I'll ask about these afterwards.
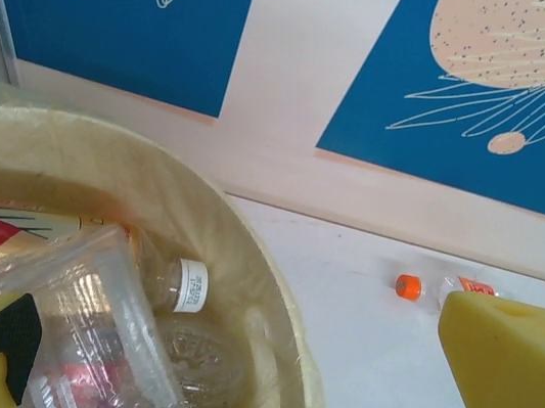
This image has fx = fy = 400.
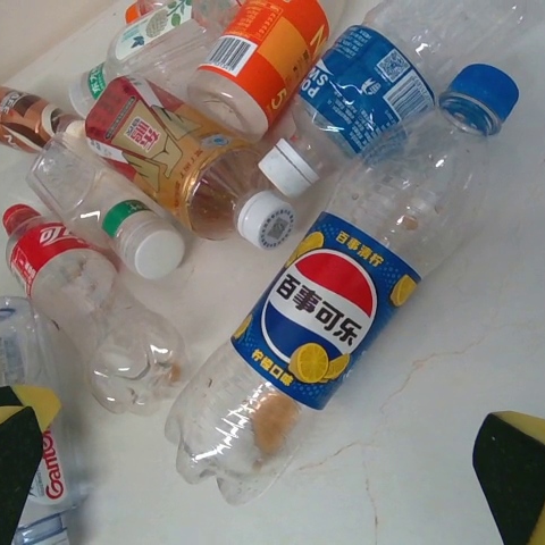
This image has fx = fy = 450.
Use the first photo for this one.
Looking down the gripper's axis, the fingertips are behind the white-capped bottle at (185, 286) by 0.10 m.
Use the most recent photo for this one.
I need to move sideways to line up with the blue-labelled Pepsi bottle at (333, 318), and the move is 0.03 m to the right.
